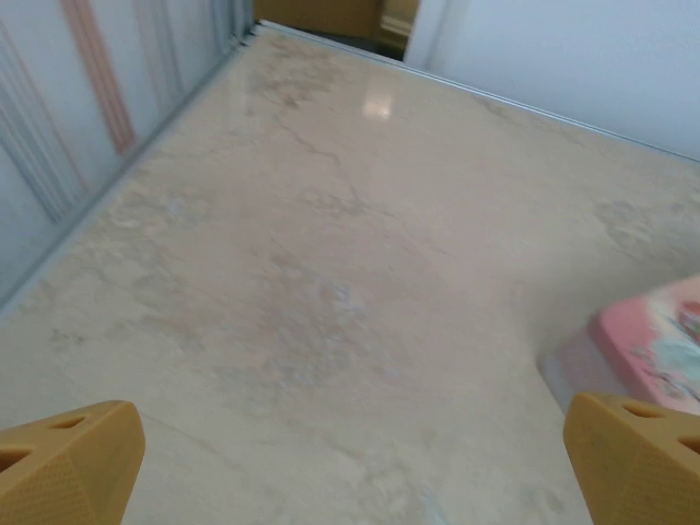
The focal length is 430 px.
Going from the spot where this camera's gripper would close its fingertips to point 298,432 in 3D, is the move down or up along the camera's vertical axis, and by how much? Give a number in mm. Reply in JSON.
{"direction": "down", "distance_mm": 83}

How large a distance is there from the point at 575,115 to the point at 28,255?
2.312 ft

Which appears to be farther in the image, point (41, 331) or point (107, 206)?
point (107, 206)

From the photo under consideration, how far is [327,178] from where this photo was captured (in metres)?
0.427

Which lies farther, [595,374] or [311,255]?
[311,255]

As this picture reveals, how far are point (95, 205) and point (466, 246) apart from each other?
34.5 cm

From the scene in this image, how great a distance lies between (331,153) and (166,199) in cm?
17.0

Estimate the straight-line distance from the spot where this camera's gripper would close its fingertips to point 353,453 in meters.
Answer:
0.216

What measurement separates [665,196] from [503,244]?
24.0 cm

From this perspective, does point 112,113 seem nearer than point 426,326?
No

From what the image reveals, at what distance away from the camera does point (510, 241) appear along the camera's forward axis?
1.361ft

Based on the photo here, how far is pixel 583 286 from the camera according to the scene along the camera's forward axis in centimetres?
39.7

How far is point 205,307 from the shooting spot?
1.084 ft

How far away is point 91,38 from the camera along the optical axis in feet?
1.240

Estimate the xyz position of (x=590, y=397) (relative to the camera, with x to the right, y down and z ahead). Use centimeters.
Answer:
(4.9, 2.8, 8.5)

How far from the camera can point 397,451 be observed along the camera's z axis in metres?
0.291

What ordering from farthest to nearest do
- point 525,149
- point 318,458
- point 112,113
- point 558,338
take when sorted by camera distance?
point 525,149, point 112,113, point 558,338, point 318,458

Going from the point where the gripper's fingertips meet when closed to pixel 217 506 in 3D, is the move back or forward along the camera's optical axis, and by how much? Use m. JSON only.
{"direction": "forward", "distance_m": 0.164}

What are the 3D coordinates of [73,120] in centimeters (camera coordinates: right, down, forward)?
(-25.1, -12.8, 39.0)

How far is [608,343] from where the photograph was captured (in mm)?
270

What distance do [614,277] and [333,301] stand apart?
0.907 feet

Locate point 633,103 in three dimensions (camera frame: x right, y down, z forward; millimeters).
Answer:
(404, -219, 591)

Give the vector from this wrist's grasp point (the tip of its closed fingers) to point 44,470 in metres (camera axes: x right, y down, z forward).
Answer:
(-0.048, -0.001, -0.028)

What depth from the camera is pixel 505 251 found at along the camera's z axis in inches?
16.00

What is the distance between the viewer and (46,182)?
381 mm

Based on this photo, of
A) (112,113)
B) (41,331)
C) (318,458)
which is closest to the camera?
(318,458)

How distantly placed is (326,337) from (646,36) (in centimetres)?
55.3
